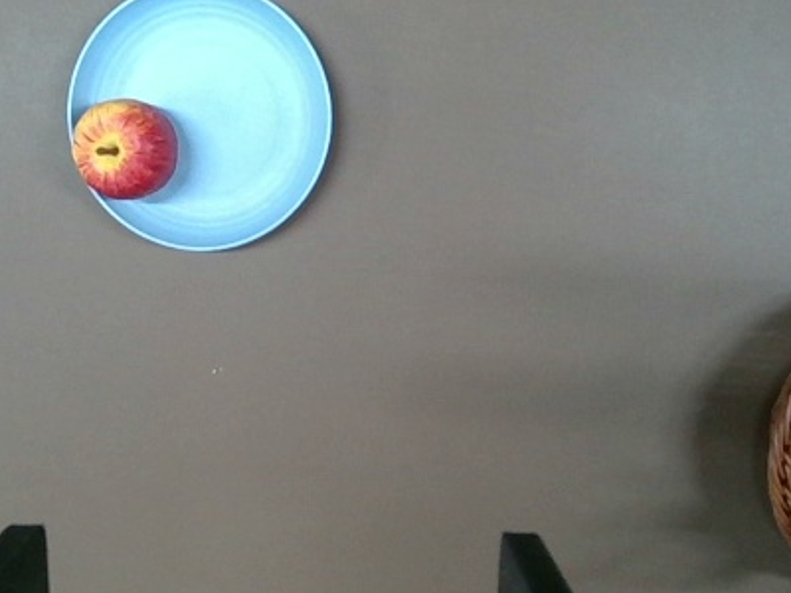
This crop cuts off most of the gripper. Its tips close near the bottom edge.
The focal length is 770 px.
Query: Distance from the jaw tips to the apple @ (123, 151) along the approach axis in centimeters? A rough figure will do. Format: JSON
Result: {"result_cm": 39}
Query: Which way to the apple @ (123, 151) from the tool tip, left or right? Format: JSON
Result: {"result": "left"}
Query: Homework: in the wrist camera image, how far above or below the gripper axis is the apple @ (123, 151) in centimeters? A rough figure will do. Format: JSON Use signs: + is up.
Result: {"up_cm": 12}
